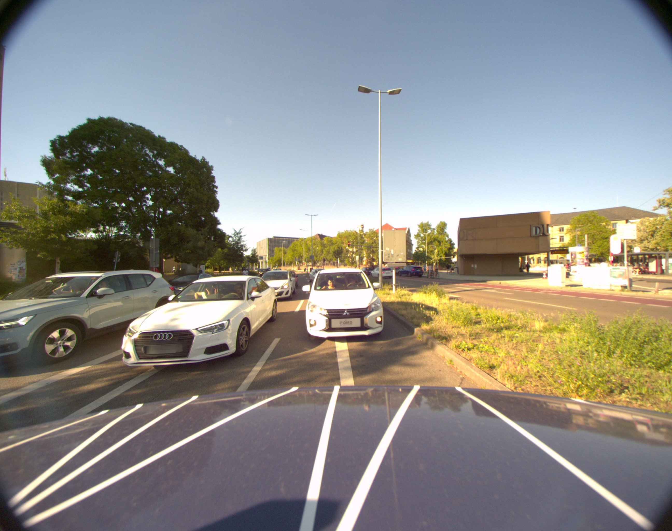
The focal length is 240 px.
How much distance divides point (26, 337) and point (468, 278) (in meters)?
32.2

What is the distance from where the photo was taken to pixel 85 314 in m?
4.71

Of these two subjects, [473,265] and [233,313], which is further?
[473,265]

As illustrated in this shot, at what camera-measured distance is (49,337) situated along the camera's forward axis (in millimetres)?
4058

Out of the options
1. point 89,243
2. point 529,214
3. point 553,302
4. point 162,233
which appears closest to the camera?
point 553,302

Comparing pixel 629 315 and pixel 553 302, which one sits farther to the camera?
pixel 553 302

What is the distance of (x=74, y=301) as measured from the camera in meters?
4.83

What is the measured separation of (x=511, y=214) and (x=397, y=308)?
28.6 metres

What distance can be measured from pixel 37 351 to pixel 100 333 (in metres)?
1.08

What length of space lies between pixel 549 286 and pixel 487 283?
16.3ft

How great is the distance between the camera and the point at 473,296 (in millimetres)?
12397

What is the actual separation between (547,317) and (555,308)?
1.90 metres

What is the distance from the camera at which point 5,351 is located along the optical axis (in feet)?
11.8

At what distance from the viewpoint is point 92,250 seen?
10833mm

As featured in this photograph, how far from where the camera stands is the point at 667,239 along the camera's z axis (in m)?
51.3

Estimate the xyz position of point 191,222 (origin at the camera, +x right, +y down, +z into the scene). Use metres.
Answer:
(-17.43, -5.41, 28.26)

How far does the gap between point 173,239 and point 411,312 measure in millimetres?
28504

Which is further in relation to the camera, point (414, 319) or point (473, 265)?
point (473, 265)

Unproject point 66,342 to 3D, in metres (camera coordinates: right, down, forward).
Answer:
(-4.96, 1.36, 4.33)

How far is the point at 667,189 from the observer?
164 ft

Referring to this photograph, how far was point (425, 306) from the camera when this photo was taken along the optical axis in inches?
335

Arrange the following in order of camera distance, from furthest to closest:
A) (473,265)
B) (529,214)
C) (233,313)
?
1. (473,265)
2. (529,214)
3. (233,313)

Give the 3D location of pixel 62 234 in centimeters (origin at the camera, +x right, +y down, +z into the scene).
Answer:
(-1101, -136, 947)
